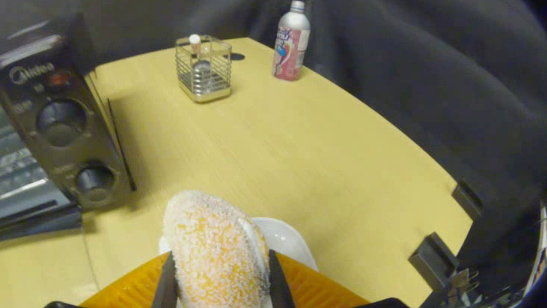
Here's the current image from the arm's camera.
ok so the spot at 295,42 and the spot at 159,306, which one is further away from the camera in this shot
It would be the spot at 295,42.
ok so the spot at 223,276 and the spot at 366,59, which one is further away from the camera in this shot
It would be the spot at 366,59.
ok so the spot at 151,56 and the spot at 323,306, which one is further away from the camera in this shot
It would be the spot at 151,56.
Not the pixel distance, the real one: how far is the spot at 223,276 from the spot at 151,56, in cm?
Just about 61.0 cm.
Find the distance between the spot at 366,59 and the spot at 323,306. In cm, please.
Roughly 87.0 cm in a straight line.
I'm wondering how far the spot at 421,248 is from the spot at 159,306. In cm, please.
I'd say 29.6 cm.
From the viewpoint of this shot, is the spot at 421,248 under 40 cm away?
yes
